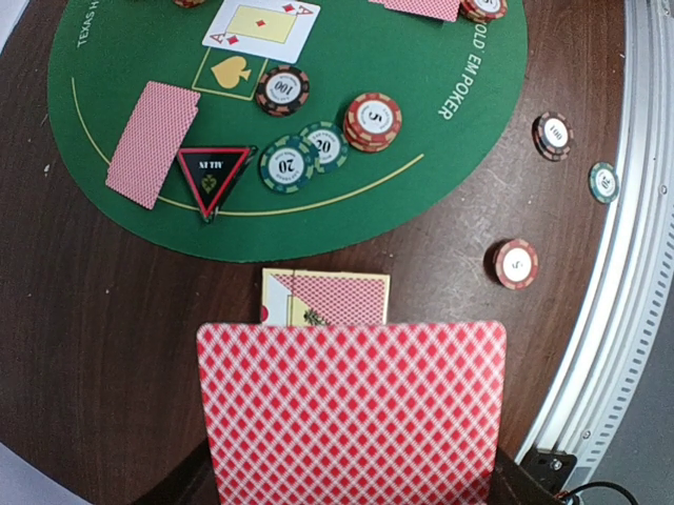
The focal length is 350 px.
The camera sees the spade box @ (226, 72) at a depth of 25 cm.
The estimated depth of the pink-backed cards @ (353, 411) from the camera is 7 cm.
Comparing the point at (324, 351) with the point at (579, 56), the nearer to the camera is the point at (324, 351).
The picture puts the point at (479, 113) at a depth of 26 cm.
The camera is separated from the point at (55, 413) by 27 cm.
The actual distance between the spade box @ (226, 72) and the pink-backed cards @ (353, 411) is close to 28 cm.
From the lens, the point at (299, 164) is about 25 cm away.
